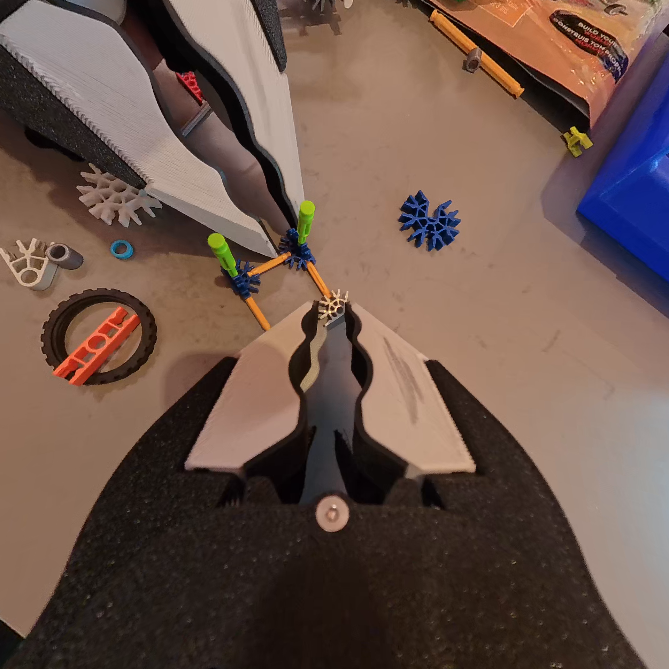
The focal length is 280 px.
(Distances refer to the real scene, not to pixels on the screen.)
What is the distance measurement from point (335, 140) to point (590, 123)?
0.181 metres

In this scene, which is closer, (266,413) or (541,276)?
(266,413)

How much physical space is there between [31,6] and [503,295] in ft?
0.709

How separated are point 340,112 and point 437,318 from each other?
0.146 m

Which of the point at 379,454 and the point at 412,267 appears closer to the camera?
the point at 379,454

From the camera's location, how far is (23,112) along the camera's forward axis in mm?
75

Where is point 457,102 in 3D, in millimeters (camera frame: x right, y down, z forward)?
(86, -162, 197)

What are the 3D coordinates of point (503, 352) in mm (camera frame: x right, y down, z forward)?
(101, 11, 169)

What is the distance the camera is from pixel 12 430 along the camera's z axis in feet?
0.402

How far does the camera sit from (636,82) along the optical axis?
0.232 meters

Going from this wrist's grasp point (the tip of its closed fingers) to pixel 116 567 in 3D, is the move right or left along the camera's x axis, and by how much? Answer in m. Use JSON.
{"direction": "left", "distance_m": 0.038}

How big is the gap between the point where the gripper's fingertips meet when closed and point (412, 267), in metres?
0.056

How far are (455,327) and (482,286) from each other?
0.033m

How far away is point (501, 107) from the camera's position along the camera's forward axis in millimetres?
203

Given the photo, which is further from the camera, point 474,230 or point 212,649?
point 474,230

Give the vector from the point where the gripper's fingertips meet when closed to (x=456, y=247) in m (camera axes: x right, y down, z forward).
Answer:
(0.076, -0.040, 0.024)

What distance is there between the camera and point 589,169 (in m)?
0.206

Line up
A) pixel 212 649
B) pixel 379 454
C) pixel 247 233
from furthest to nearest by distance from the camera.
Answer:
pixel 247 233 > pixel 379 454 > pixel 212 649

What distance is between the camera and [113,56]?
0.079 metres

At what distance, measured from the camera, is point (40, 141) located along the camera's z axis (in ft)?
0.474

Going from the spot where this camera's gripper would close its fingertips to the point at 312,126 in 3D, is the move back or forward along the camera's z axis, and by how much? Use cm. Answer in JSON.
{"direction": "forward", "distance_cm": 2.3}

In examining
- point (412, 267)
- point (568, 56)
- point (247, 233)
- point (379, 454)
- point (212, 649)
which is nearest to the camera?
point (212, 649)

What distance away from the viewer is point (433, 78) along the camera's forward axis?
19.7 centimetres

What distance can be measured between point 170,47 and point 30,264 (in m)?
0.112

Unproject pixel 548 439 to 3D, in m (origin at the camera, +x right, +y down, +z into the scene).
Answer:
(0.124, 0.061, 0.163)

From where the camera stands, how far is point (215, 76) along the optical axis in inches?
3.84

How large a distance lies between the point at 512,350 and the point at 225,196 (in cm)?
17.5
